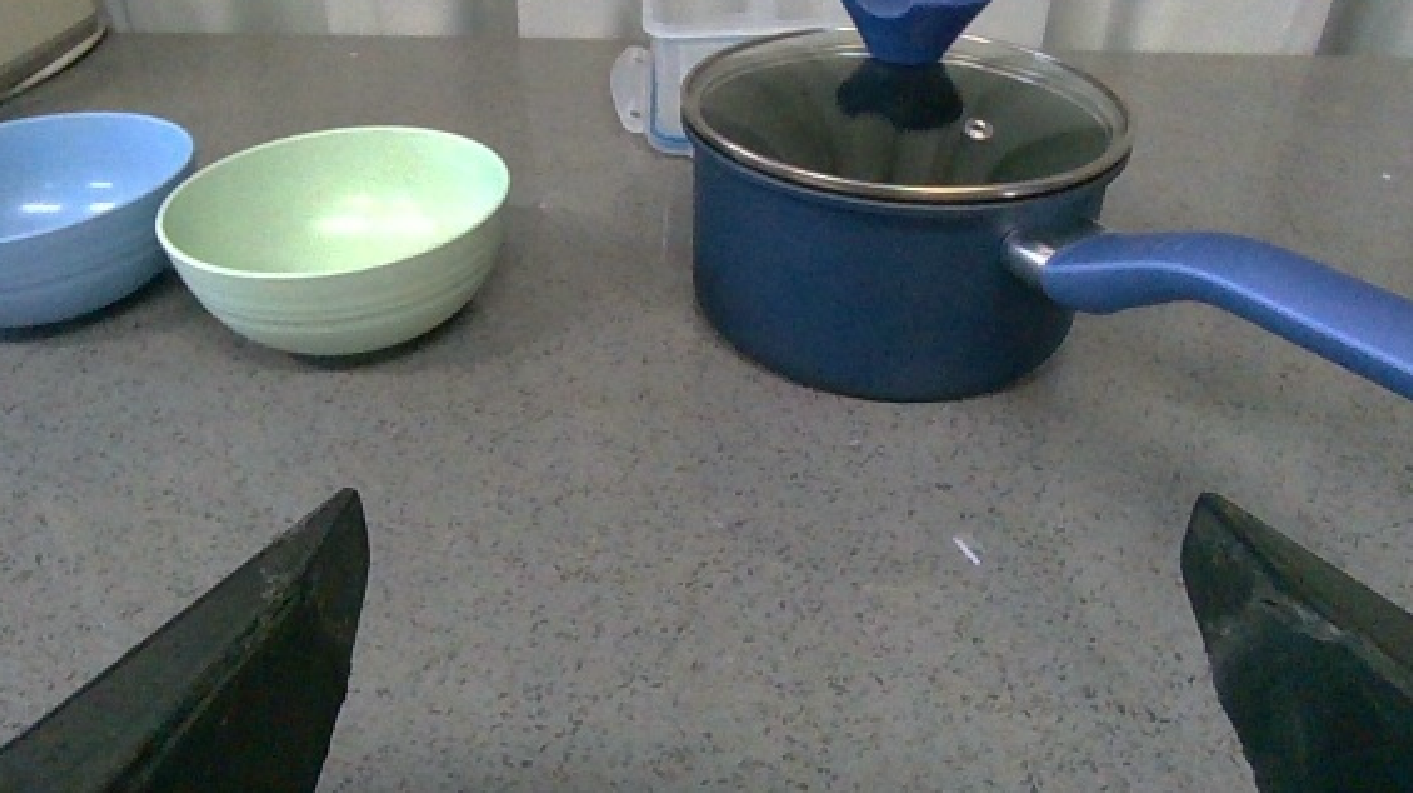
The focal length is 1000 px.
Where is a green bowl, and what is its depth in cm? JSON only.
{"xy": [336, 238], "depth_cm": 44.1}
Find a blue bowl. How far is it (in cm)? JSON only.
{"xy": [48, 233], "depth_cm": 36.4}
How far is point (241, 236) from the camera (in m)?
0.409
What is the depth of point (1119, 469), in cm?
33.3
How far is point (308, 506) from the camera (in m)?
0.319
